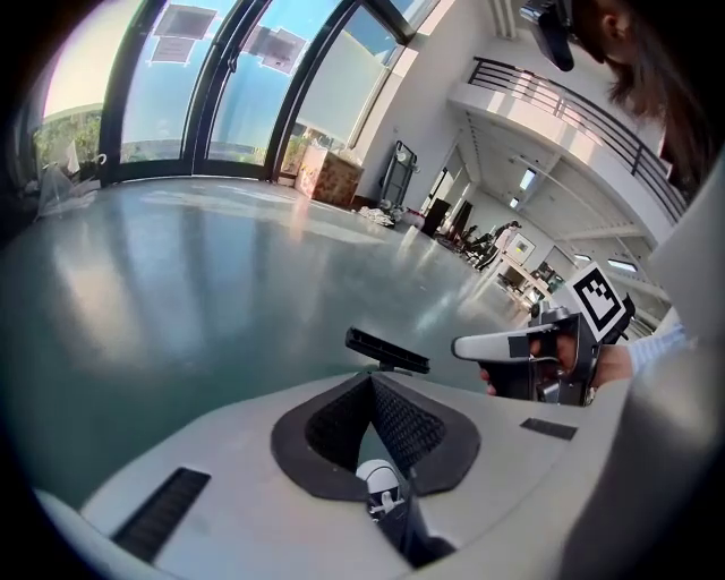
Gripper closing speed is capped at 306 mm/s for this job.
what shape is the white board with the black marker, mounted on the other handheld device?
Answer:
flat square
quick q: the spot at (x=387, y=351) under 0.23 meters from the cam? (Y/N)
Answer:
N
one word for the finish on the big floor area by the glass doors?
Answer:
glossy
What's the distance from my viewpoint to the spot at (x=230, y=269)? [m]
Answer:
Roughly 0.466 meters.
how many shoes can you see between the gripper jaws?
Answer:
There is one shoe visible between the jaws.
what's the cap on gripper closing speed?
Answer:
The gripper closing speed is capped at 306 mm/s.
